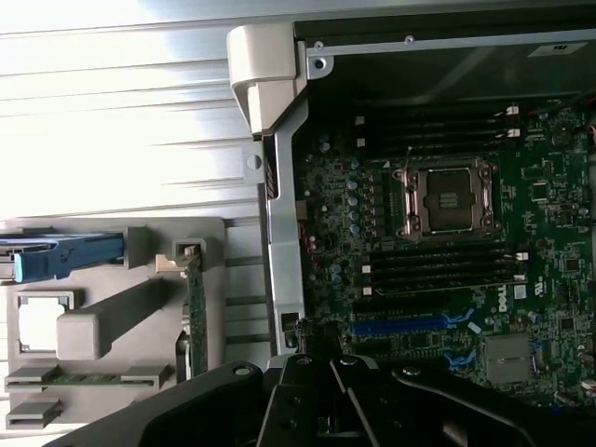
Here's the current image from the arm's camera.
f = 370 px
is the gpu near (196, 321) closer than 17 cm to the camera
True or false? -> false
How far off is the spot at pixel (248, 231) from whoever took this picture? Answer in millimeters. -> 369 mm
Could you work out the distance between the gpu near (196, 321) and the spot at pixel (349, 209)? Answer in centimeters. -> 17.0 cm
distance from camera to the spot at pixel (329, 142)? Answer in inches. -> 13.6 in
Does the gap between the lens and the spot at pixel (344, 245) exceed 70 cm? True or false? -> false
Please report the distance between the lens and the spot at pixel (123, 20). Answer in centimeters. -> 35.8 cm
